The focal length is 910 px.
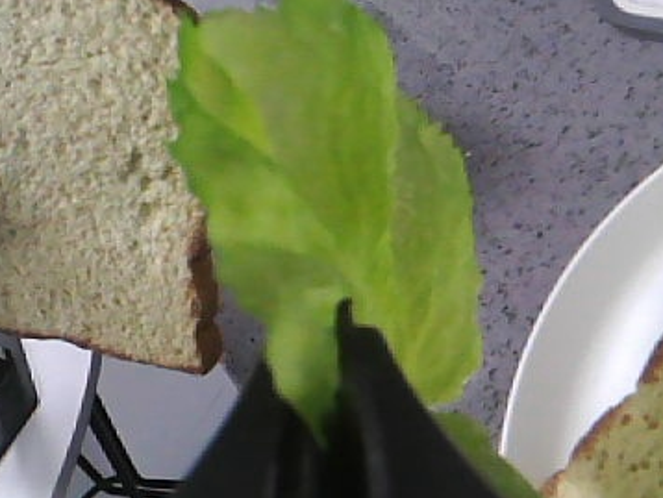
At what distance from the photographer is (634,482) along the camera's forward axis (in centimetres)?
22.1

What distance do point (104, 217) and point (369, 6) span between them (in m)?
0.231

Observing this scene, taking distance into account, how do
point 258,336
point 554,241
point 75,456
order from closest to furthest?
point 554,241
point 258,336
point 75,456

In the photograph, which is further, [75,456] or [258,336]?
[75,456]

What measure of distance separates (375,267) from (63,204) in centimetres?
21.6

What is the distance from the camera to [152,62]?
0.964 ft

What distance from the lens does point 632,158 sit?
0.300 metres

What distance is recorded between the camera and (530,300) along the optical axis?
0.303m

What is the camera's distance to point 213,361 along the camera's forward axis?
33.2cm

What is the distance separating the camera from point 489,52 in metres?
0.384

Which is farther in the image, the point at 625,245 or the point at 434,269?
the point at 625,245

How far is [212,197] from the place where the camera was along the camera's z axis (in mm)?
114

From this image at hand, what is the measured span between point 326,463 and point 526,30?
12.02 inches

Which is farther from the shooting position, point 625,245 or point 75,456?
point 75,456

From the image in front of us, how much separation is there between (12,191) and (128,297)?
0.180 ft

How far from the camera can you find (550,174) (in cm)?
32.3

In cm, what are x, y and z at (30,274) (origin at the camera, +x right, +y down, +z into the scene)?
(-10.7, 0.9, 32.4)

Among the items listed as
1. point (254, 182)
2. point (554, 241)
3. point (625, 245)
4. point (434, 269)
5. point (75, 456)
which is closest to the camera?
point (254, 182)

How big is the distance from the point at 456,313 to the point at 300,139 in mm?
43

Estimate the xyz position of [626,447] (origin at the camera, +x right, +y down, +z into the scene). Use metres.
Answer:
(0.070, 0.047, 0.227)

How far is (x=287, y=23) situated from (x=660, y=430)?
15.1 centimetres

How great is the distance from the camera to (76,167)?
1.014ft

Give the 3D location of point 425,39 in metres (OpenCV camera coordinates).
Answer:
(0.045, -0.099, 0.427)
